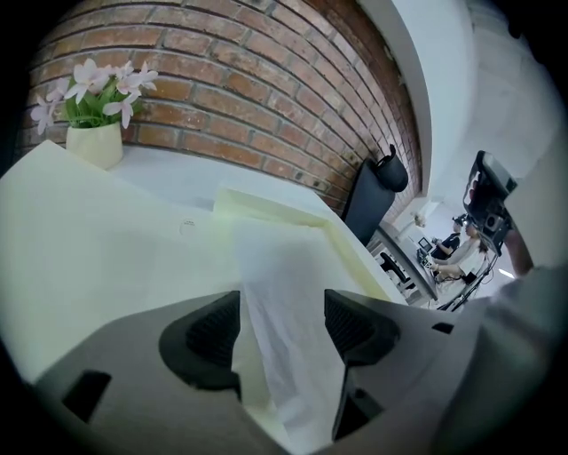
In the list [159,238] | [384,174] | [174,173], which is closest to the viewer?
[159,238]

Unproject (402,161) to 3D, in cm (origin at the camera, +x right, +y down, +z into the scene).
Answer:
(86.8, -47.6, 73.1)

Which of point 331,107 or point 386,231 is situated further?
point 386,231

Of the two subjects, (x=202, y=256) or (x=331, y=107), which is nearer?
(x=202, y=256)

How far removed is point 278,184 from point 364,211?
49.0cm

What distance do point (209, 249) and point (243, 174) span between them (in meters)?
0.282

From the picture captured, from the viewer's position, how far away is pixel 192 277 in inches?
4.31

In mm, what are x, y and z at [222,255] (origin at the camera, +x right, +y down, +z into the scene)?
(-71, 34, 144)

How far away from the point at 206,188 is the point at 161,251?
0.154m

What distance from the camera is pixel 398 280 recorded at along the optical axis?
77.0 centimetres

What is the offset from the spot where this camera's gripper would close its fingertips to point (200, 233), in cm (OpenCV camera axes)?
(-11.1, -4.5, 3.9)

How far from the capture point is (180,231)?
5.33 inches

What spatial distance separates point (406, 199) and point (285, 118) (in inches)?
71.76

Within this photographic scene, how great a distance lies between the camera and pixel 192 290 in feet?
0.333

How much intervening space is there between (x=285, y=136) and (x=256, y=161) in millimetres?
120

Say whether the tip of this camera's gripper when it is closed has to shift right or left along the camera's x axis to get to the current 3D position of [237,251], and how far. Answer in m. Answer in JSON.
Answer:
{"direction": "left", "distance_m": 0.062}

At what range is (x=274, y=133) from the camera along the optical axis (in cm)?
35.6

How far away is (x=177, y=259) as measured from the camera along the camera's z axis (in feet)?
0.370

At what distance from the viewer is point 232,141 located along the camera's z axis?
32.4 cm

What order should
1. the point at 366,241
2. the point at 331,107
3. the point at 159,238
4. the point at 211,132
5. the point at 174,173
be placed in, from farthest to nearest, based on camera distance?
the point at 366,241
the point at 331,107
the point at 211,132
the point at 174,173
the point at 159,238

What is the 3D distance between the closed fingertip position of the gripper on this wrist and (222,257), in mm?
86

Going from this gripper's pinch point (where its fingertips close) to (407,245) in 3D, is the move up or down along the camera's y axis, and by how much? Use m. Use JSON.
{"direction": "down", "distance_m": 0.121}

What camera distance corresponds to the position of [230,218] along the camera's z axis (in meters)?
0.192

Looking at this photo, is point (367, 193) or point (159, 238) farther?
point (367, 193)

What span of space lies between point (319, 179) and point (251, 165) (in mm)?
313

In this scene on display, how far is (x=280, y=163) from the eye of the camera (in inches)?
17.27

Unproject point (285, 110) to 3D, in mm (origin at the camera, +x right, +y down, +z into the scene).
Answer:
(4, -333, 315)
